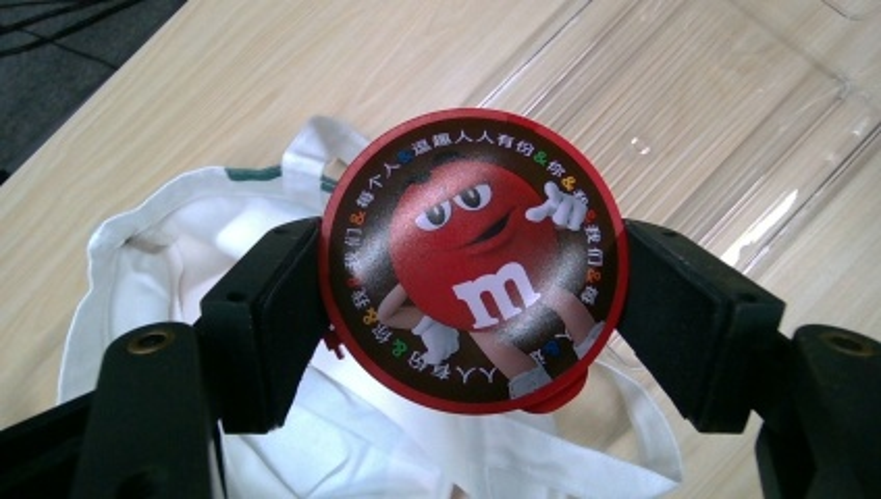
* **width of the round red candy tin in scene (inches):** 2.5
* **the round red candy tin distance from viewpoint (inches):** 3.6
